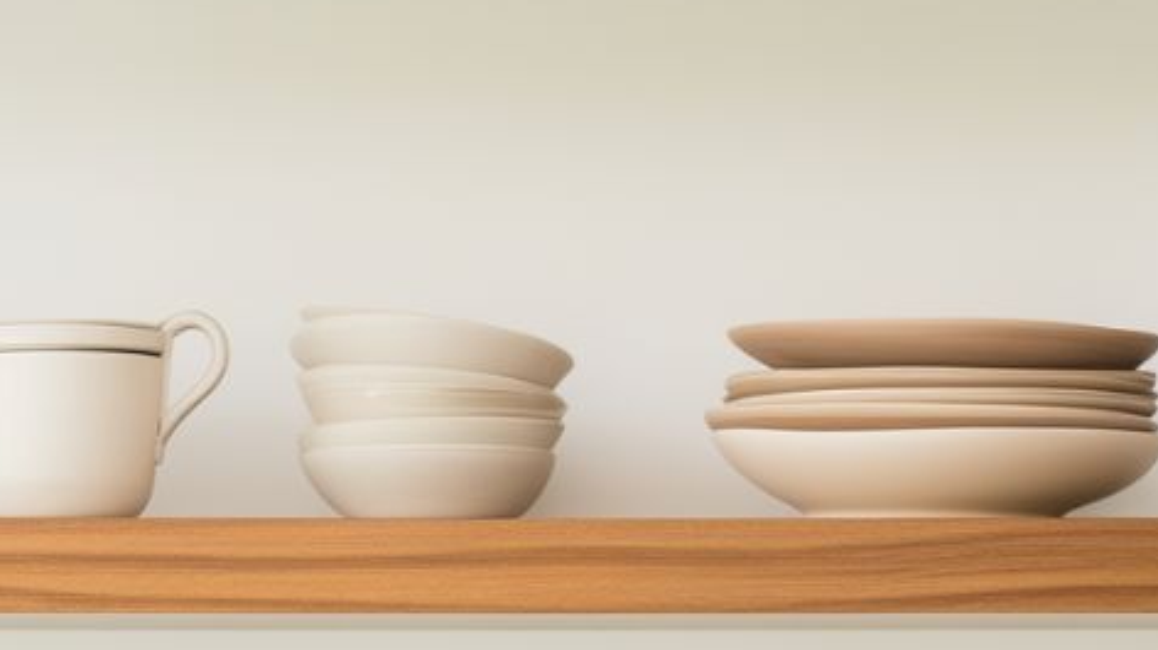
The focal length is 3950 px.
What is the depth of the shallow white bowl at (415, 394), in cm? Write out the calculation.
Opposite edges: (300, 395), (556, 390)
True size ≈ 14.8 cm
Size in pixels = sqrt((556 - 300)^2 + (395 - 390)^2) = 256 px
Distance from the camera = focal length * true size / size in pixels = 3950 * 14.8 / 256 = 228.4 cm
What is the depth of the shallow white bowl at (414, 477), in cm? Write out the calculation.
Opposite edges: (303, 470), (553, 470)
True size ≈ 14.4 cm
Size in pixels = 553 - 303 = 250 px
Distance from the camera = focal length * true size / size in pixels = 3950 * 14.4 / 250 = 227.5 cm
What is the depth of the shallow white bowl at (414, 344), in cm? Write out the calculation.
Opposite edges: (289, 335), (571, 361)
True size ≈ 16.3 cm
Size in pixels = sqrt((571 - 289)^2 + (361 - 335)^2) = 283 px
Distance from the camera = focal length * true size / size in pixels = 3950 * 16.3 / 283 = 227.5 cm
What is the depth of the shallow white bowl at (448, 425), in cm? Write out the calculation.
Opposite edges: (302, 431), (565, 420)
True size ≈ 15.2 cm
Size in pixels = sqrt((565 - 302)^2 + (431 - 420)^2) = 263 px
Distance from the camera = focal length * true size / size in pixels = 3950 * 15.2 / 263 = 228.3 cm
